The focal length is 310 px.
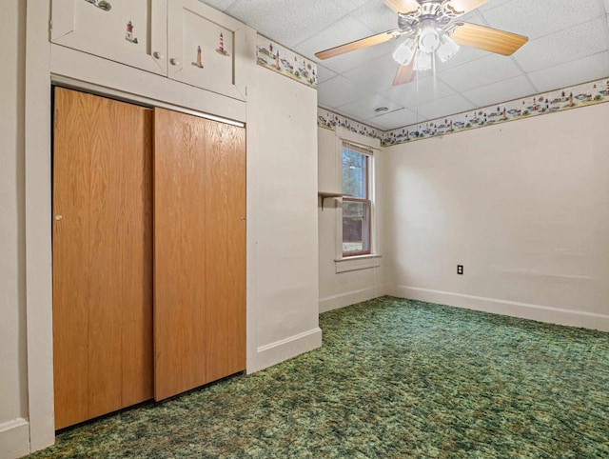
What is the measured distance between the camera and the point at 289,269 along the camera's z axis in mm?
2551

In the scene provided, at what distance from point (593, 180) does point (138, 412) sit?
4459mm

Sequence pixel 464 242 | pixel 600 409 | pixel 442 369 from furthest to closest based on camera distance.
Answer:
pixel 464 242, pixel 442 369, pixel 600 409

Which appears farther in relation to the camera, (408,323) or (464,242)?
(464,242)

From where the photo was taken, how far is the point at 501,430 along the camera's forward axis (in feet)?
5.34

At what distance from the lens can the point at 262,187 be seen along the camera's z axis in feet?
7.77

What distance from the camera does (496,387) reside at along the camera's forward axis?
2074mm

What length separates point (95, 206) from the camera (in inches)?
66.2

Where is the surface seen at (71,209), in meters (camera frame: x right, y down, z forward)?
(-1.20, -0.10, 1.61)

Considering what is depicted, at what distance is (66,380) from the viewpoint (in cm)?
160

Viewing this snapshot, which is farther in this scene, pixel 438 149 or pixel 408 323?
pixel 438 149

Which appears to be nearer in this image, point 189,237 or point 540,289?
point 189,237

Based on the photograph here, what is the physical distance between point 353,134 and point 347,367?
305cm

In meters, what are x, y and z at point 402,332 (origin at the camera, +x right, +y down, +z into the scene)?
(0.99, 1.04, 3.13)

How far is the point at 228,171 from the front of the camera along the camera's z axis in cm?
216

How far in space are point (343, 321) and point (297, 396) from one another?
5.28 feet

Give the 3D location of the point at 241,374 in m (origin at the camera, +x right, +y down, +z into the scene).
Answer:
(-0.46, 1.05, 2.25)

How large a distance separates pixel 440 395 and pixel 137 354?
188cm

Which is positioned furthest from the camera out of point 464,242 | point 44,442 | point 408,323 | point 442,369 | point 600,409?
point 464,242

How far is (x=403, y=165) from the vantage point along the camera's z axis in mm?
4645

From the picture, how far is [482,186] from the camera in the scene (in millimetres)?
3898

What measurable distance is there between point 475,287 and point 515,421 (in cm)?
250

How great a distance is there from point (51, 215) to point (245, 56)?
161 centimetres
